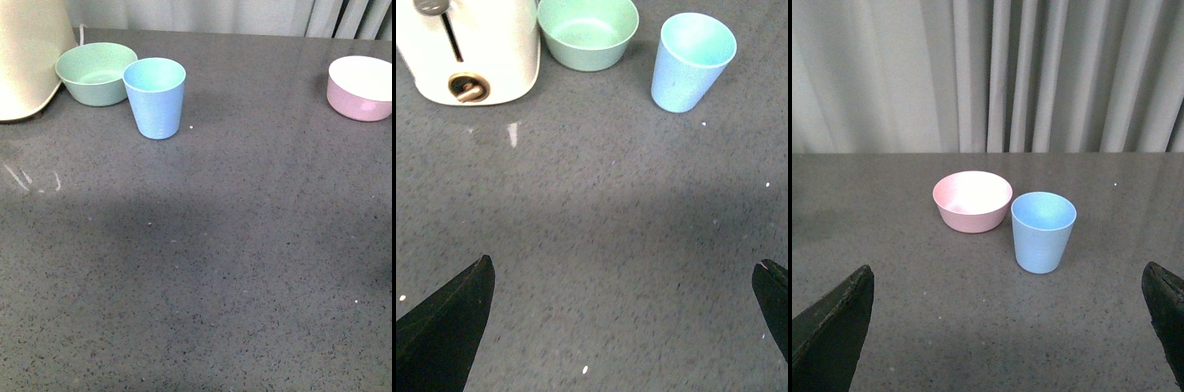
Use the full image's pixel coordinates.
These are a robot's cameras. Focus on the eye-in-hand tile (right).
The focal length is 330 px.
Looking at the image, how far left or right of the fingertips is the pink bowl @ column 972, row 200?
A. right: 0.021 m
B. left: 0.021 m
B
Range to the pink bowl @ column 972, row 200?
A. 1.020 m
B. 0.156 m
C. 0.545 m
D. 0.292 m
C
